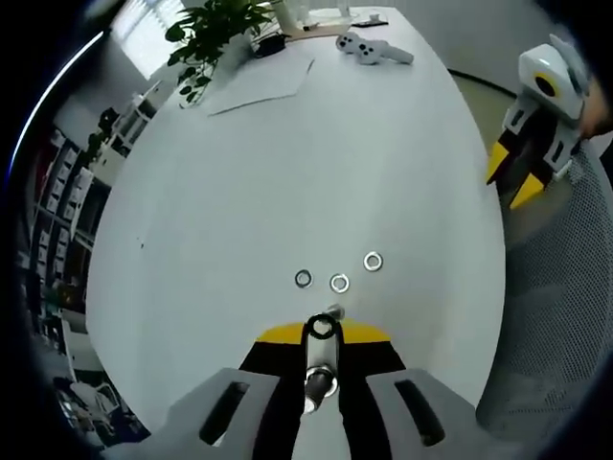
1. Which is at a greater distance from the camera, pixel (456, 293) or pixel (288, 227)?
pixel (288, 227)
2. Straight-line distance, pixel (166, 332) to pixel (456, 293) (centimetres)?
40.1
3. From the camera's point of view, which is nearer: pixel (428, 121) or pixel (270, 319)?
pixel (270, 319)
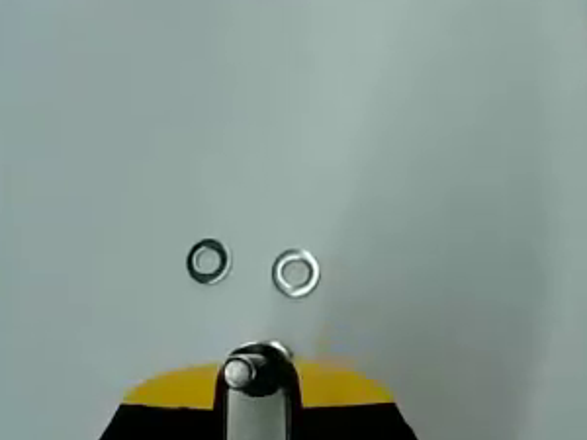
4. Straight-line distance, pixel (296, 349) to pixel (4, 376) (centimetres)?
15.5
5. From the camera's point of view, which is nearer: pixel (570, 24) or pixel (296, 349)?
pixel (296, 349)
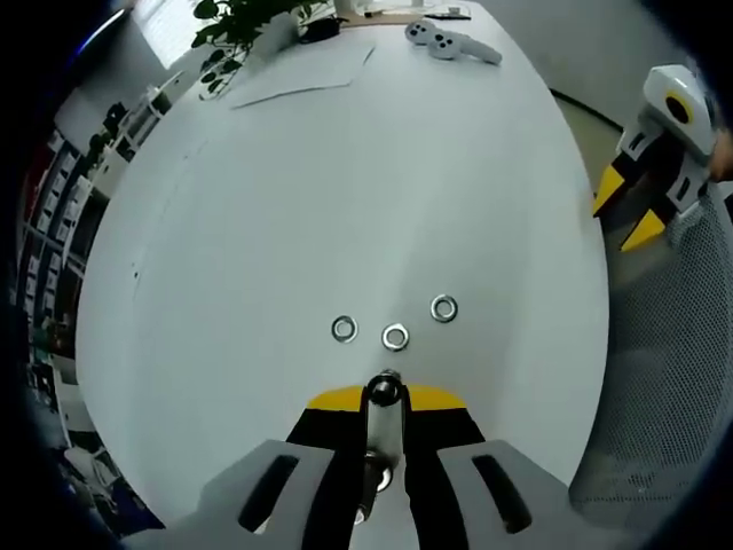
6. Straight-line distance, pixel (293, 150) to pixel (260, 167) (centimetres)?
4.5
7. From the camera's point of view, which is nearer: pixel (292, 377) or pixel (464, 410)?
pixel (464, 410)
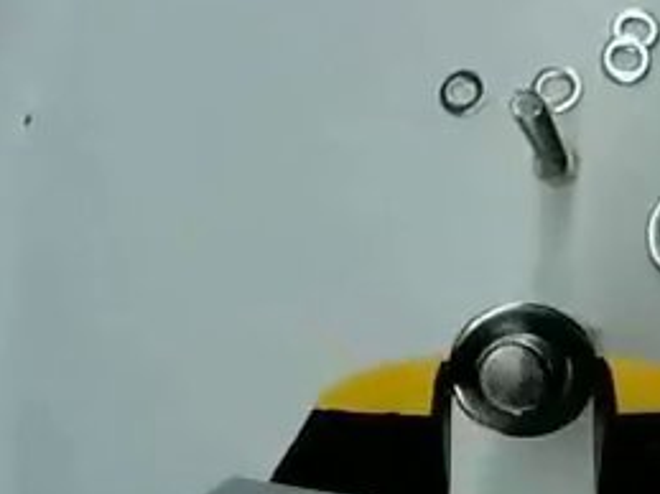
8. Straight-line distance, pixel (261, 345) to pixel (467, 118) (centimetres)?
13.1
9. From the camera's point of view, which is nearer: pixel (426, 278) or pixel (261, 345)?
pixel (426, 278)
